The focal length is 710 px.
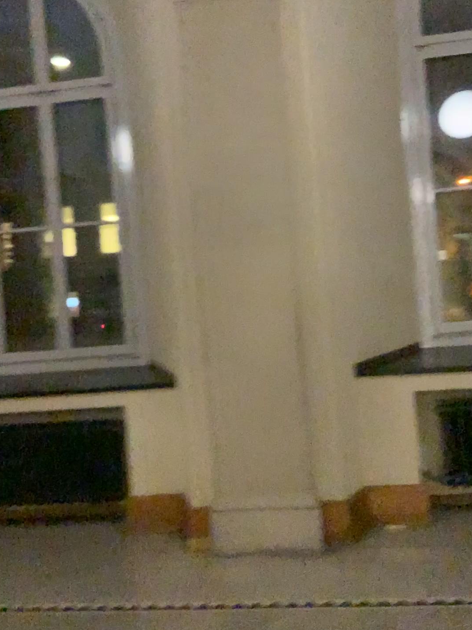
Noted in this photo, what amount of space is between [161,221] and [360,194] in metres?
1.32

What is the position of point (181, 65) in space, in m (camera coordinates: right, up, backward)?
(-0.31, 1.39, -3.89)

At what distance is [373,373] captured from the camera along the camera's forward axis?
14.0 ft

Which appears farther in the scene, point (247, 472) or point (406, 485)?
point (406, 485)

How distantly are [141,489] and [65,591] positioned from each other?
1.00 metres

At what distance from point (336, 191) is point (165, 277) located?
3.73 ft

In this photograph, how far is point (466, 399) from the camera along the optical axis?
442 centimetres

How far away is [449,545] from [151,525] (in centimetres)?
174

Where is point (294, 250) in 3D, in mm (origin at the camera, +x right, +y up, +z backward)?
(319, 352, -3880)

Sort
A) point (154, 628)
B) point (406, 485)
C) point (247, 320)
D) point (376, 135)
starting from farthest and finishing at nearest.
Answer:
point (376, 135), point (406, 485), point (247, 320), point (154, 628)

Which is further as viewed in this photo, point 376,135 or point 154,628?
point 376,135

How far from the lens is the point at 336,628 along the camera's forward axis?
3.03 metres

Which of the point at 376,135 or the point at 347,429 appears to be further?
the point at 376,135

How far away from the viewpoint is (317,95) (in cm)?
404

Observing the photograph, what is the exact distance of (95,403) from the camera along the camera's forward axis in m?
4.56

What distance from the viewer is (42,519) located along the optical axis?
4638 millimetres

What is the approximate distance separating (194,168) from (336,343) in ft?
4.21

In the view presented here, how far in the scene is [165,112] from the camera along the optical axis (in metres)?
3.98

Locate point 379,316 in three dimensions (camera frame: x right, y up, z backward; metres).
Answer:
(0.94, -0.01, -4.62)

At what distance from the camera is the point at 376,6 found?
477 centimetres

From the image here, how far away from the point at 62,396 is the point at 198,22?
2414mm

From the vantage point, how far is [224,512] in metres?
3.98

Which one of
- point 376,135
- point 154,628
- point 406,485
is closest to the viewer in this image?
point 154,628
